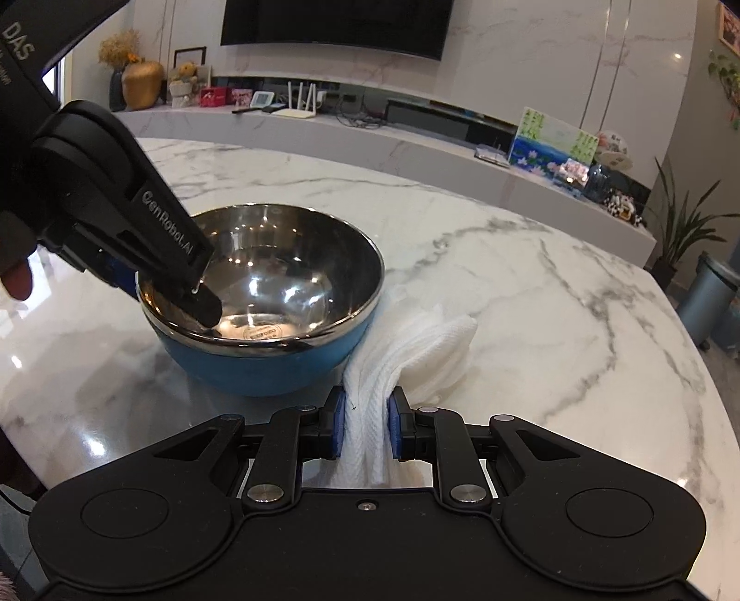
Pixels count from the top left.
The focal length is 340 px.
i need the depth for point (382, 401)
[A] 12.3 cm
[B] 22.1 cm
[A]
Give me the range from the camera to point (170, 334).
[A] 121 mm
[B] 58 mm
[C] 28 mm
[A]
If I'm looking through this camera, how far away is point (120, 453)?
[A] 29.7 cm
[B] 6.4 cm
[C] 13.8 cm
[C]
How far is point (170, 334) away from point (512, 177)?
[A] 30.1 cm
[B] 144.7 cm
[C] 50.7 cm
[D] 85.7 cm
[B]
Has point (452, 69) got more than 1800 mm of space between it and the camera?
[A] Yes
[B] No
[B]
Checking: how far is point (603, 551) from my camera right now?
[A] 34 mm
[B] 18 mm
[A]
